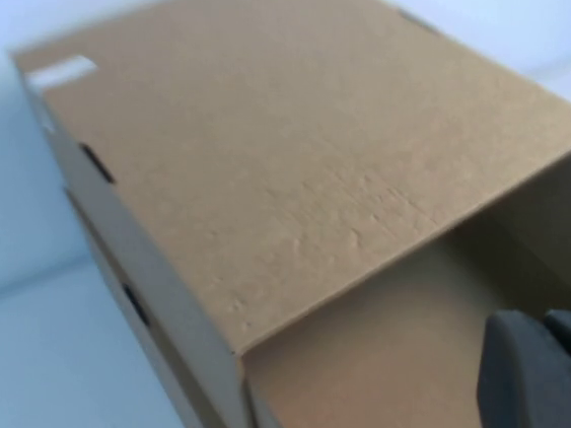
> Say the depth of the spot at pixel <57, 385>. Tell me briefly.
Approximately 511 millimeters.
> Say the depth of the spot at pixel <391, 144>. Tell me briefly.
Somewhere near 309 millimeters.
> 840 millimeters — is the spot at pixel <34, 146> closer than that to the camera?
yes
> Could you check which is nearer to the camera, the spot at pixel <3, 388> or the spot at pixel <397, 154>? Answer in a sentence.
That's the spot at pixel <397, 154>.
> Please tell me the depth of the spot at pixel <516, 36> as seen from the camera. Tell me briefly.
668 millimeters from the camera.
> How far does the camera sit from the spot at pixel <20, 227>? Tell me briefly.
543 millimeters, roughly.
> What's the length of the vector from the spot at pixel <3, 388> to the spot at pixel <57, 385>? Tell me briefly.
46 millimeters or so.
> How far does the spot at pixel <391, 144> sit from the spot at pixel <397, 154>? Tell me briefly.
About 9 millimeters apart.
